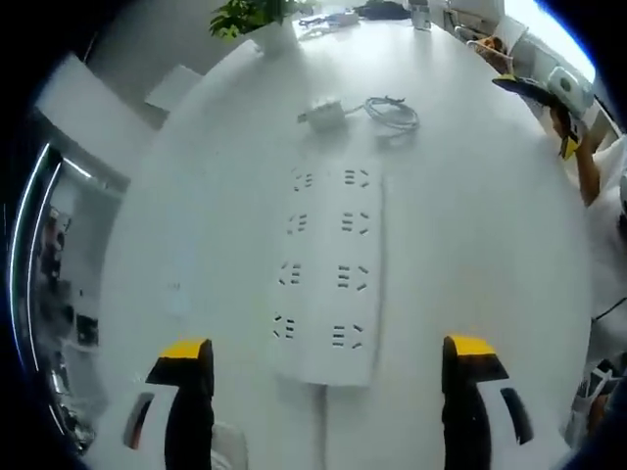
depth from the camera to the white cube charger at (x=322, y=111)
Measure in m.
Around 0.224 metres.
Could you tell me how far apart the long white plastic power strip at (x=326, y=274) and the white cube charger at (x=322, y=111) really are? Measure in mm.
About 204 millimetres.
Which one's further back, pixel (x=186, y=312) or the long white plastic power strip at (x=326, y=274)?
Pixel (x=186, y=312) is further away.
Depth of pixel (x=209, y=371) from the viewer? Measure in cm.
That's 7.7 centimetres.
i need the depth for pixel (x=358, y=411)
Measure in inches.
I'd say 5.7 inches.
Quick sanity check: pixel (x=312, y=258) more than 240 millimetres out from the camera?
no
